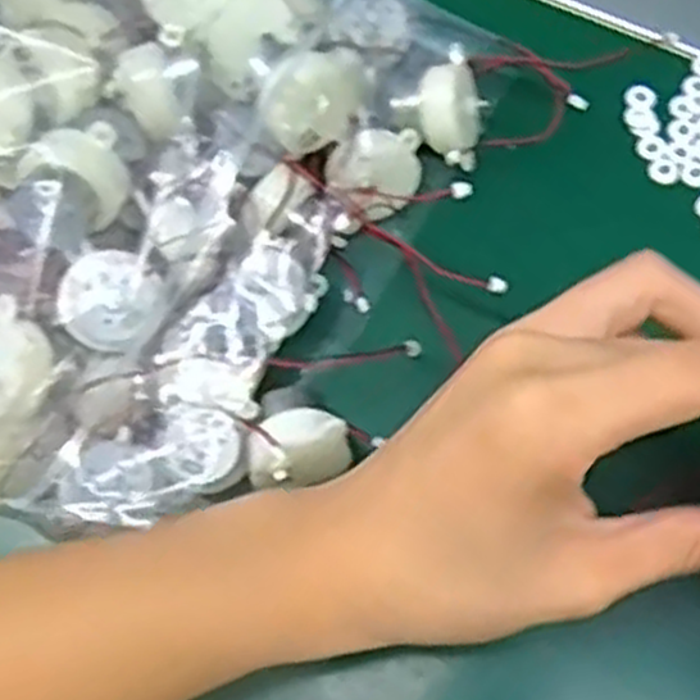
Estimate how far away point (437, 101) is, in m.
0.355
